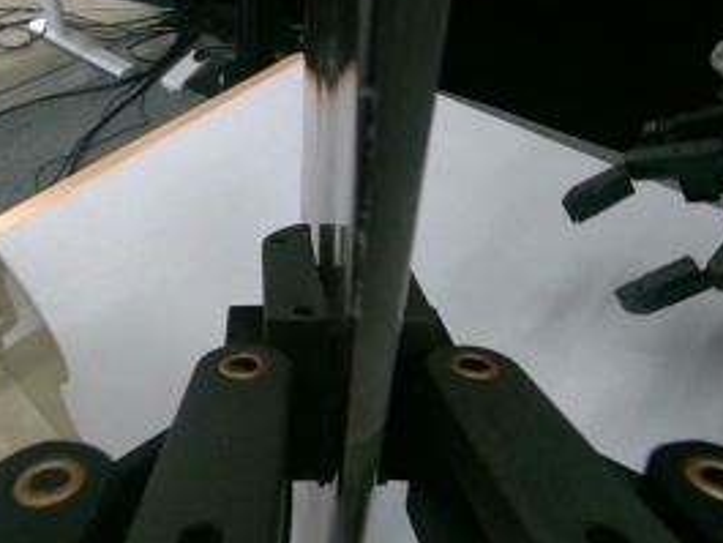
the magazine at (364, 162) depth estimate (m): 0.057
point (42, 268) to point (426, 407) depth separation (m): 0.315
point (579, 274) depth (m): 0.455
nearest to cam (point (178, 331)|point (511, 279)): point (178, 331)
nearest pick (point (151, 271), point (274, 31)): point (151, 271)
